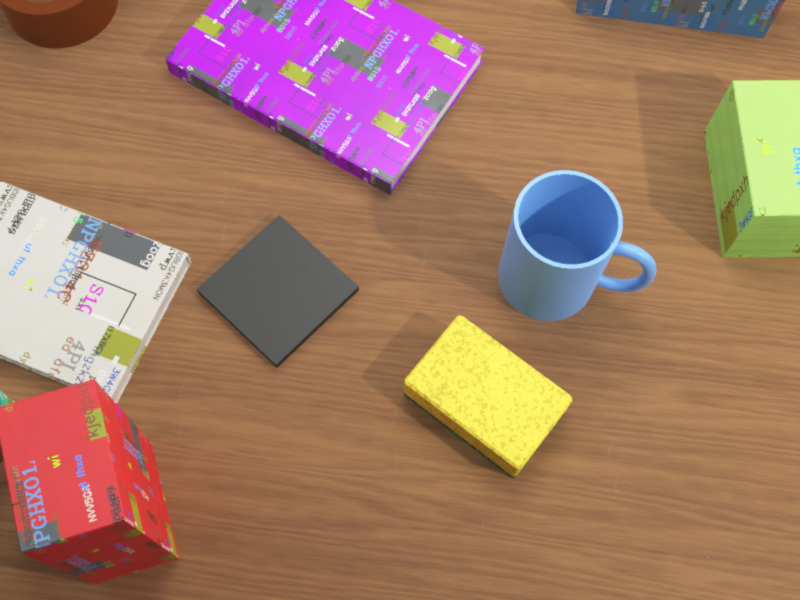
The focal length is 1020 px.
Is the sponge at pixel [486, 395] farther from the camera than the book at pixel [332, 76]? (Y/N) N
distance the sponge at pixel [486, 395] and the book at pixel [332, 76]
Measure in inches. 12.3 inches
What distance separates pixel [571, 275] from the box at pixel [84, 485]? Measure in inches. 14.1 inches
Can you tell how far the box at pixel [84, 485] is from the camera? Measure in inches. 23.3 inches
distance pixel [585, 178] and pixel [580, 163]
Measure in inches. 5.1 inches
